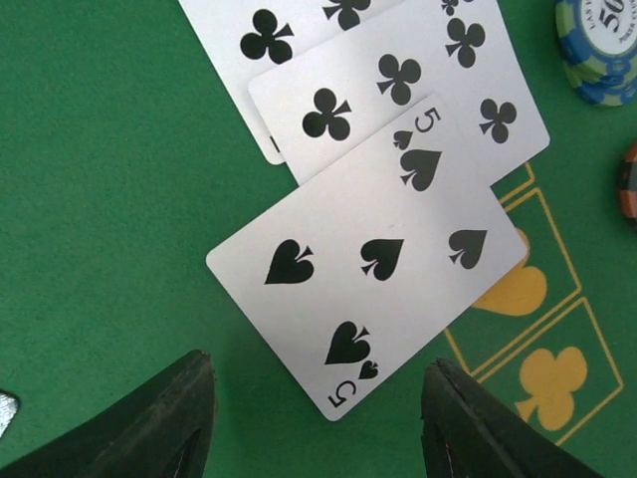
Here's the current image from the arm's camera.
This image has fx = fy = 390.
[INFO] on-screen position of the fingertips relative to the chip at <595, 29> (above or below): below
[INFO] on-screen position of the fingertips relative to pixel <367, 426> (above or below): above
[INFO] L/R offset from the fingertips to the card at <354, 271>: right 0.4 in
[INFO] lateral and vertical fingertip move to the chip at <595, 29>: right 3.4 in; up 3.1 in
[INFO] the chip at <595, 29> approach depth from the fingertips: 2.8 in
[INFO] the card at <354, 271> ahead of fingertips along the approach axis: 1.1 in
